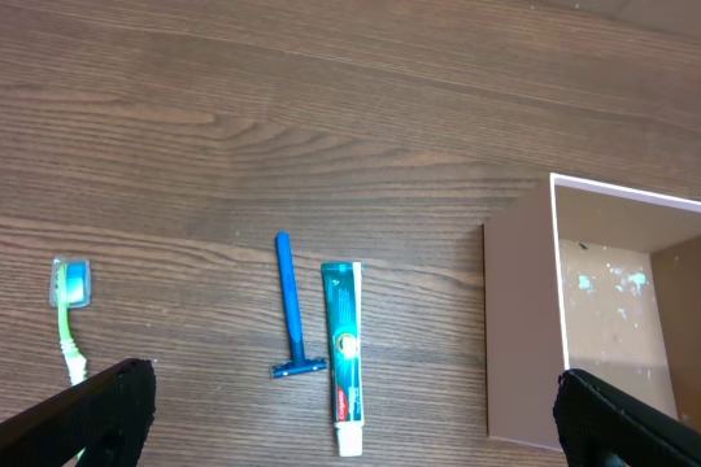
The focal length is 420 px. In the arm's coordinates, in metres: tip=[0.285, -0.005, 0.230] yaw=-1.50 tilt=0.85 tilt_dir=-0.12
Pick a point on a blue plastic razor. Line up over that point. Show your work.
Blue plastic razor: at (301, 365)
Where the gripper would land: (284, 394)
Error right in the image ≈ 0.012 m
Error up in the image ≈ 0.021 m
Image right, in the arm's axes = (cos(yaw), sin(yaw)) = (cos(-1.50), sin(-1.50)) = (0.071, -0.997)
Image up, in the arm's axes = (-sin(yaw), cos(yaw)) = (0.997, 0.071)
Move = error right × image right + error up × image up = 0.012 × (0.071, -0.997) + 0.021 × (0.997, 0.071) = (0.022, -0.010) m
New position = tip + move = (0.285, -0.005) + (0.022, -0.010) = (0.307, -0.015) m
Length of the move = √(0.022² + (-0.010)²) = 0.024 m
Lined up before the move (within 0.02 m)? 0.024 ≥ 0.02, so no
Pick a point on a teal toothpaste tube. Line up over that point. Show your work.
Teal toothpaste tube: at (342, 273)
Where the gripper would land: (284, 394)
Error right in the image ≈ 0.041 m
Error up in the image ≈ 0.094 m
Image right, in the arm's axes = (cos(yaw), sin(yaw)) = (cos(-1.50), sin(-1.50)) = (0.071, -0.997)
Image up, in the arm's axes = (-sin(yaw), cos(yaw)) = (0.997, 0.071)
Move = error right × image right + error up × image up = 0.041 × (0.071, -0.997) + 0.094 × (0.997, 0.071) = (0.097, -0.034) m
New position = tip + move = (0.285, -0.005) + (0.097, -0.034) = (0.382, -0.039) m
Length of the move = √(0.097² + (-0.034)²) = 0.103 m
Lined up before the move (within 0.02 m)? 0.103 ≥ 0.02, so no
